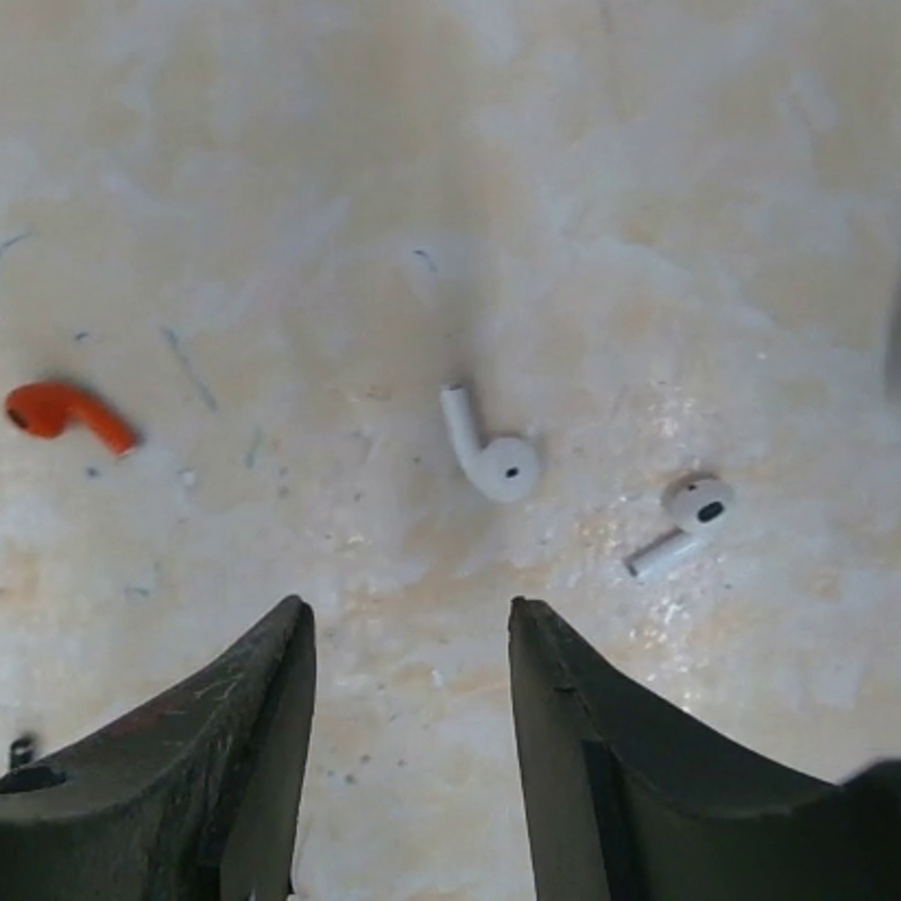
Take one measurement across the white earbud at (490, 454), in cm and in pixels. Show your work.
Actual size: about 2.9 cm
Edges: (443, 412), (529, 489)
Apparent size = sqrt((529 - 443)^2 + (489 - 412)^2) = 115 px
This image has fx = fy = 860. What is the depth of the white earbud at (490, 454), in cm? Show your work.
Depth = focal length * actual size / apparent size = 860 * 2.9 / 115 = 21.7 cm
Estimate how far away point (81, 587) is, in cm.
23.2
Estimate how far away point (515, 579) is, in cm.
22.3
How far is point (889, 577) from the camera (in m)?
0.217
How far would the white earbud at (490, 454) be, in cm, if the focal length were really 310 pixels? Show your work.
Depth = focal length * actual size / apparent size = 310 * 2.9 / 115 = 7.8 cm
